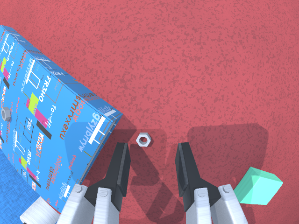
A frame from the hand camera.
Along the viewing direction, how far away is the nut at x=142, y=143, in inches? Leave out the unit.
4.1
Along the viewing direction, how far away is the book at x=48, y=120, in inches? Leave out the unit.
3.3
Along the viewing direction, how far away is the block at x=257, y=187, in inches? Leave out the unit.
3.3
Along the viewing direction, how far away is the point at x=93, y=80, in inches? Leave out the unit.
4.0
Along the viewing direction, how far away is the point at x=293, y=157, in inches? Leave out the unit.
3.7
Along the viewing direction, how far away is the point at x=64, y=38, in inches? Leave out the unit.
3.8
